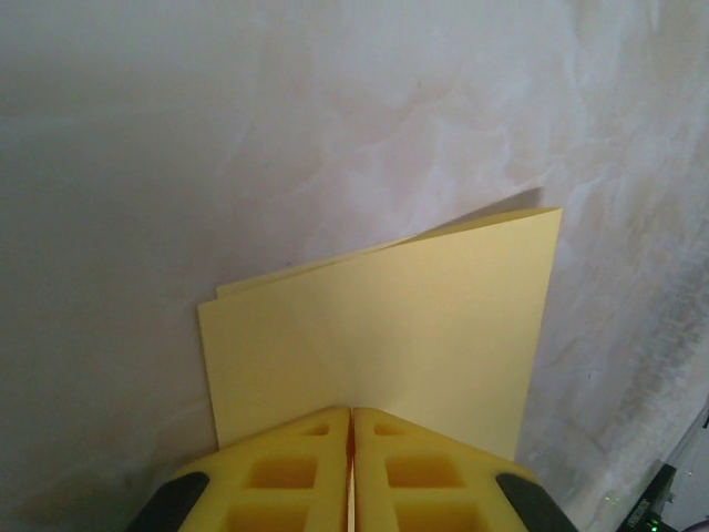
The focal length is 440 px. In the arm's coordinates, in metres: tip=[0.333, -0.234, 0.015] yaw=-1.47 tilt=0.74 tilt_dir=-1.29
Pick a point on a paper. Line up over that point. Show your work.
Paper: pixel (409, 334)
Spot straight below the gripper: (347, 426)
Error right in the image ≈ 0.016 m
Error up in the image ≈ 0.017 m
Image right, in the arm's axes = (cos(yaw), sin(yaw)) = (cos(-1.47), sin(-1.47)) = (0.101, -0.995)
Image up, in the arm's axes = (-sin(yaw), cos(yaw)) = (0.995, 0.101)
Move = error right × image right + error up × image up = 0.016 × (0.101, -0.995) + 0.017 × (0.995, 0.101) = (0.019, -0.014) m
Goal = tip + move = (0.333, -0.234) + (0.019, -0.014) = (0.352, -0.248) m
Length of the move = √(0.019² + (-0.014)²) = 0.024 m
Lined up to begin with (within 0.02 m)? 0.024 ≥ 0.02, so no
